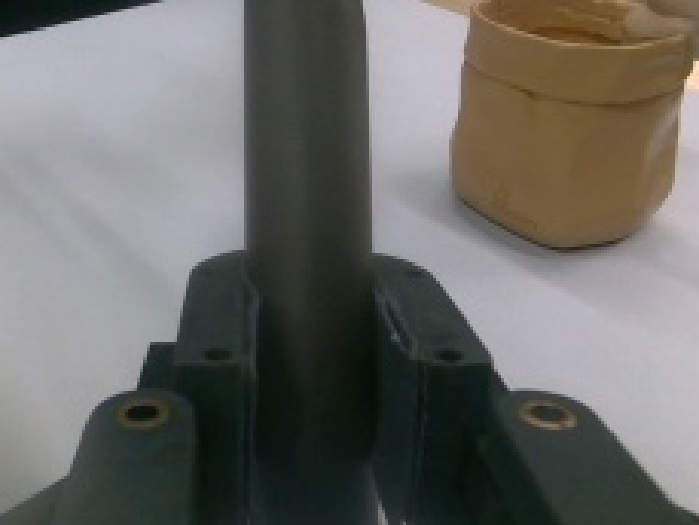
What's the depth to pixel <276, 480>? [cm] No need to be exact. That's 8 centimetres.
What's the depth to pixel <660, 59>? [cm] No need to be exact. That's 23 centimetres.
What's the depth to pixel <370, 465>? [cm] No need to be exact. That's 8 centimetres.
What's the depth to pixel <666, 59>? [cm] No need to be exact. That's 23 centimetres.
